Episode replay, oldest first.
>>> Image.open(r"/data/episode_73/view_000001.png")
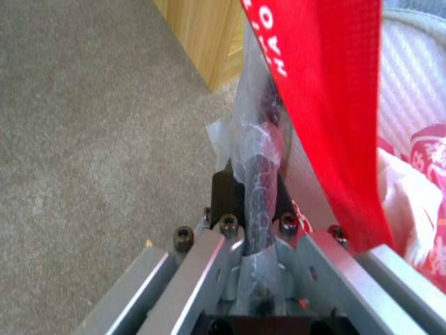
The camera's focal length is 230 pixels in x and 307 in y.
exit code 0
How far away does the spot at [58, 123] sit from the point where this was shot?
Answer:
43.8 cm
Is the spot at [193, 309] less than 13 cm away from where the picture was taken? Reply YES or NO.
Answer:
YES
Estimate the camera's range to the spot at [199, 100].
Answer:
55.7 cm
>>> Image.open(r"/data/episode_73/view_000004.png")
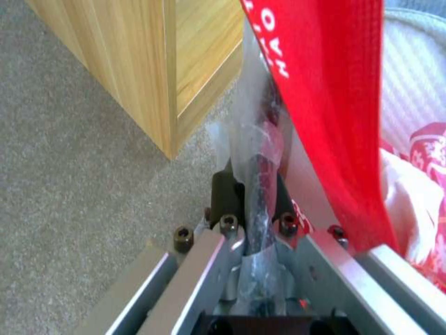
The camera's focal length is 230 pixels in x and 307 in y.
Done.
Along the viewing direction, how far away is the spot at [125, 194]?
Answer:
36.9 cm
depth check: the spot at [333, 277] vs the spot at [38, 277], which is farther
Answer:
the spot at [38, 277]
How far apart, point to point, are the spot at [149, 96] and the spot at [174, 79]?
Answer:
5.8 cm
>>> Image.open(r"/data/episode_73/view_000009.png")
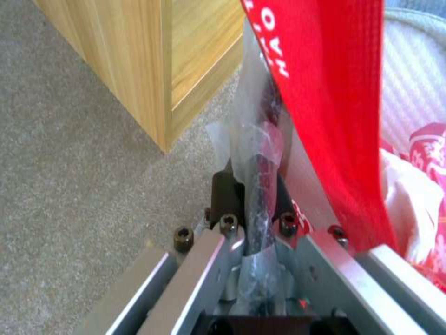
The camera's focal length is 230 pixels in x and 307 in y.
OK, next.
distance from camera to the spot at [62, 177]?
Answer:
36.4 cm
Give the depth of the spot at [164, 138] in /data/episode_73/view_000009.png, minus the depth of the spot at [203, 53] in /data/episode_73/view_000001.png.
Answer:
-17.4 cm
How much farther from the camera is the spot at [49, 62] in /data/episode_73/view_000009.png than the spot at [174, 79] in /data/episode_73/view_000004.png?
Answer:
15.3 cm
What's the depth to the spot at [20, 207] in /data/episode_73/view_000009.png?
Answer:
33.9 cm
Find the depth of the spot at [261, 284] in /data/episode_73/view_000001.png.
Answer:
9.6 cm
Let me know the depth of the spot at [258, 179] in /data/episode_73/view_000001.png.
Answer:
11.1 cm
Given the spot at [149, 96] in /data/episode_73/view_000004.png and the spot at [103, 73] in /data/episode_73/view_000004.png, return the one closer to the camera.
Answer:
the spot at [149, 96] in /data/episode_73/view_000004.png
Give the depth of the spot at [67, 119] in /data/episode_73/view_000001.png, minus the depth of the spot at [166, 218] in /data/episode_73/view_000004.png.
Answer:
7.5 cm
